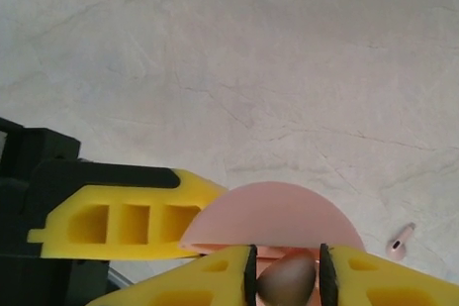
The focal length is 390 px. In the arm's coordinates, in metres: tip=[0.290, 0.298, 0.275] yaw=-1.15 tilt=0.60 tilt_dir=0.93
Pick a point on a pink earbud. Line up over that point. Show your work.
Pink earbud: at (288, 296)
Going straight down, the gripper lands at: (289, 265)
Gap right in the image ≈ 0.002 m
Gap up in the image ≈ -0.005 m
Image right, in the arm's axes = (cos(yaw), sin(yaw)) = (cos(-1.15), sin(-1.15)) = (0.408, -0.913)
Image up, in the arm's axes = (-sin(yaw), cos(yaw)) = (0.913, 0.408)
Move = gap right × image right + gap up × image up = 0.002 × (0.408, -0.913) + (-0.005) × (0.913, 0.408) = (-0.004, -0.004) m
Goal = tip + move = (0.290, 0.298) + (-0.004, -0.004) = (0.286, 0.294) m
Distance to move = √((-0.004)² + (-0.004)²) = 0.006 m
Lined up already (within 0.02 m)? 0.006 < 0.02, so yes
